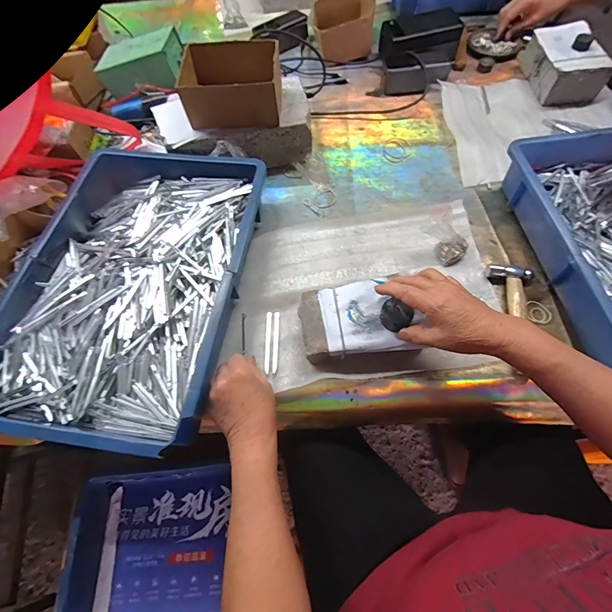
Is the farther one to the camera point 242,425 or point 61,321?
point 61,321

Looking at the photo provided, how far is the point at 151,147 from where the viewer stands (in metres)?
0.626

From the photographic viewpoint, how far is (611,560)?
21.2 centimetres

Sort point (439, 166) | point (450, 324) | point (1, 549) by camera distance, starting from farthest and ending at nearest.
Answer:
point (1, 549) > point (439, 166) > point (450, 324)

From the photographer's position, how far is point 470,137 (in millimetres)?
582

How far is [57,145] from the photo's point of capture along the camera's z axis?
0.569 metres

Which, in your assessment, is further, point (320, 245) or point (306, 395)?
point (320, 245)

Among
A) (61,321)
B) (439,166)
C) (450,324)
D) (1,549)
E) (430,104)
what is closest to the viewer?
(450,324)

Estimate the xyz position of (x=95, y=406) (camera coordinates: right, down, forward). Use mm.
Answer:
(-241, 114, 380)

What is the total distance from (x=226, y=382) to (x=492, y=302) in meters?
0.372

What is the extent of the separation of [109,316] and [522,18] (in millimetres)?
973

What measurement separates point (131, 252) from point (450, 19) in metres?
0.756

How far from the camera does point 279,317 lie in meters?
0.470

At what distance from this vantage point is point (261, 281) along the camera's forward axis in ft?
1.595

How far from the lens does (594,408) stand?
0.286m

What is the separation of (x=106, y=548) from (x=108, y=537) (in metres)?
0.016

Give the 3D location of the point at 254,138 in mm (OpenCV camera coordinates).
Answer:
(-86, -278, 552)

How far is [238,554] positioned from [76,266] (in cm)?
41.4

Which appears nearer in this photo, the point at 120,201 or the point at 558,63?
the point at 120,201

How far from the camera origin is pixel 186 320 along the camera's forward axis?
44.5 centimetres

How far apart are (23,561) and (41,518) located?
0.083 m

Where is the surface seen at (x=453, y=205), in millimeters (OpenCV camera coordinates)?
(234, -159, 527)

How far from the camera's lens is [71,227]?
19.53 inches
